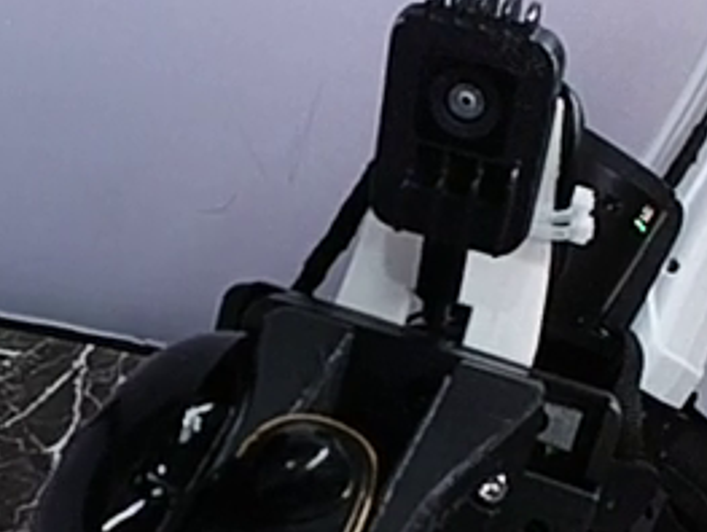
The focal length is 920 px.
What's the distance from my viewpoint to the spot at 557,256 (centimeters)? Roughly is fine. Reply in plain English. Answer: Looking through the camera, the spot at 557,256 is about 27 cm away.
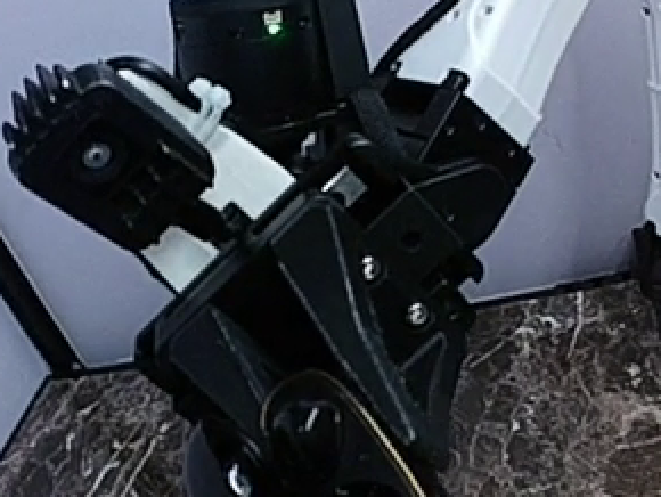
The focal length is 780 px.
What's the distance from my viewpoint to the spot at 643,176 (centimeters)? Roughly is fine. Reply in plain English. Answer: Looking through the camera, the spot at 643,176 is about 72 cm away.
